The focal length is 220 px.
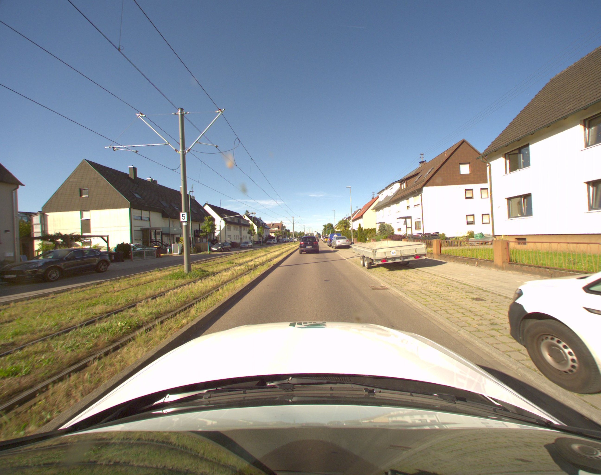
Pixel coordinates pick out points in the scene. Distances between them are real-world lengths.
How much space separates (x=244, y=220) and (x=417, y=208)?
59632 millimetres

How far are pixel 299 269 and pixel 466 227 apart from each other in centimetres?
2171

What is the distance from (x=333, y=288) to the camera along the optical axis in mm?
6581

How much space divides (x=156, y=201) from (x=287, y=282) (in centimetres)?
3571

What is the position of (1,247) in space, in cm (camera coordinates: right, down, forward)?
(-2217, 83, 1641)

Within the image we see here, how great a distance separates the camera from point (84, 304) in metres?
5.37

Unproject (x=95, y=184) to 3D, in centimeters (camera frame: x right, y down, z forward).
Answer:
(-2635, -646, 2830)

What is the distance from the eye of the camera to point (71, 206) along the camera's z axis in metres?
28.5

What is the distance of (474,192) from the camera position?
23.6 meters

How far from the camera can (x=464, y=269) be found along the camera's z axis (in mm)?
8004

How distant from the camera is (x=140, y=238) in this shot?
3004 centimetres

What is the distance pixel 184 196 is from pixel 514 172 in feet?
166

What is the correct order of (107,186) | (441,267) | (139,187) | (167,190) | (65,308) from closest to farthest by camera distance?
1. (65,308)
2. (441,267)
3. (107,186)
4. (139,187)
5. (167,190)

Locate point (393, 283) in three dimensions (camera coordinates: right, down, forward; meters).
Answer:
(2.78, 1.45, 7.03)

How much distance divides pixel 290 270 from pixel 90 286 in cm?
760

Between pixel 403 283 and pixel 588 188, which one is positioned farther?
pixel 588 188

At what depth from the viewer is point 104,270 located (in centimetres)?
1413

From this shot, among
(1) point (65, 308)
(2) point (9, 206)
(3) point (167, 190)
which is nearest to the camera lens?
(1) point (65, 308)

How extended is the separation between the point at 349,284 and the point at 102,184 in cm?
3504

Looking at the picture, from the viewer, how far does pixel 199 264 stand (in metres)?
15.2

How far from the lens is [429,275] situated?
7671 millimetres

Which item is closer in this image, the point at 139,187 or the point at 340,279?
the point at 340,279

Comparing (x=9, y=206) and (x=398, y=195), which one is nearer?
(x=9, y=206)
